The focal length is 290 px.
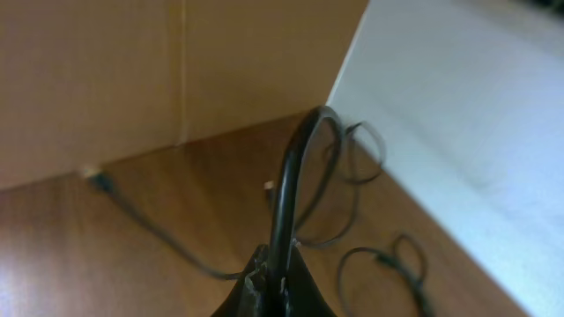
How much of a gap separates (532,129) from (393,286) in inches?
13.67

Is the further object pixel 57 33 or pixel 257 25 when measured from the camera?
pixel 257 25

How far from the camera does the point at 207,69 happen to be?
0.51 m

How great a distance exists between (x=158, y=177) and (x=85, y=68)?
8.86 inches

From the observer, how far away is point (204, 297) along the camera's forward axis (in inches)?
16.73

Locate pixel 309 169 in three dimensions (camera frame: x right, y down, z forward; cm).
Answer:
(6.2, 2.3, 64.9)

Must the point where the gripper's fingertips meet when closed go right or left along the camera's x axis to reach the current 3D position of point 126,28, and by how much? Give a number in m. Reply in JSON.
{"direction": "left", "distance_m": 0.209}

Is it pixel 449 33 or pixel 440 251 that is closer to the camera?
pixel 449 33

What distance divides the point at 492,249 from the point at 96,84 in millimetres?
756

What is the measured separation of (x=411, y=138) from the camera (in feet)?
2.09

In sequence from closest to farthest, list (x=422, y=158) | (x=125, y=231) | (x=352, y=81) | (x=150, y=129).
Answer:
(x=125, y=231) → (x=150, y=129) → (x=422, y=158) → (x=352, y=81)

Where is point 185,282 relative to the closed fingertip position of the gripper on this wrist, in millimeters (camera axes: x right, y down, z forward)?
(-147, 154, 338)

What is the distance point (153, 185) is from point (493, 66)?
2.068 ft

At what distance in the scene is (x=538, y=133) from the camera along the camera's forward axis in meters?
0.45

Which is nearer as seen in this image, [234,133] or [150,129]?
[150,129]

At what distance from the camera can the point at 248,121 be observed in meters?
0.68

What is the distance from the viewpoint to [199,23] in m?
0.44

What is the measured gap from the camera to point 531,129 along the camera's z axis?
457mm

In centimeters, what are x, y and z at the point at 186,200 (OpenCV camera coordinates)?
(-17.6, 7.6, 52.5)

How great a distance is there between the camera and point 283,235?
79mm

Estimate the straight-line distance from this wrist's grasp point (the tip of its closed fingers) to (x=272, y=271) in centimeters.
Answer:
2.2

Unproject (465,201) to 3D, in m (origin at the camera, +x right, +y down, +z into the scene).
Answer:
(0.372, 0.085, 0.575)

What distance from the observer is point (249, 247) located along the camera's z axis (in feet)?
1.62

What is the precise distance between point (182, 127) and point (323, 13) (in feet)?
1.18

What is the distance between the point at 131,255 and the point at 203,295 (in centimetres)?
12.8

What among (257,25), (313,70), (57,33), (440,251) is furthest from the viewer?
(313,70)

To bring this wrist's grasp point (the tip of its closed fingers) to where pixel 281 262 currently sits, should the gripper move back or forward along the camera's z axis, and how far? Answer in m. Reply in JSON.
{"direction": "back", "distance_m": 0.019}
